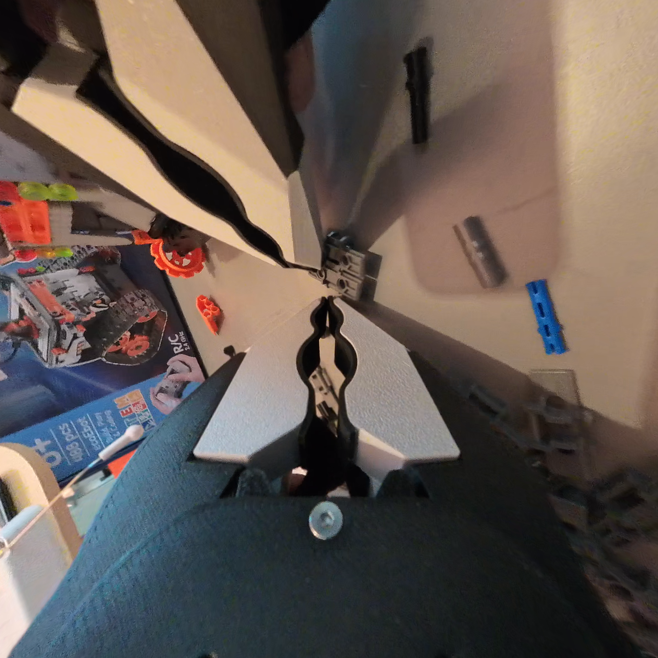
- camera-to-pixel (239,440) distance (centimeters): 6.7
- pixel (158,546) camera range (centimeters): 4.6
- d(pixel (373,112), pixel (239,440)) (centimeters): 12.2
- depth order pixel (373,112) vs pixel (501,116) - farther: pixel (373,112)
- pixel (645,317) → pixel (501,116) length (centimeters): 6.9
- depth of pixel (160,220) (centimeters): 16.7
- nearer the camera, pixel (516,357) or pixel (645,317): pixel (645,317)
- distance from pixel (516,357) to pixel (158,546) (centimeters): 11.3
